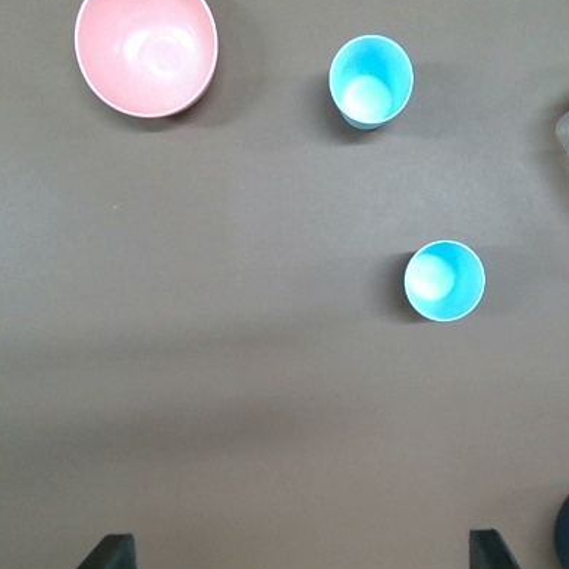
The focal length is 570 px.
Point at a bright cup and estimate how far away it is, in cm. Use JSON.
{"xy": [370, 72], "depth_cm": 57.7}
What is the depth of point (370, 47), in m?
0.55
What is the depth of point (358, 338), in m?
0.63
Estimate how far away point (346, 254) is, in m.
0.62
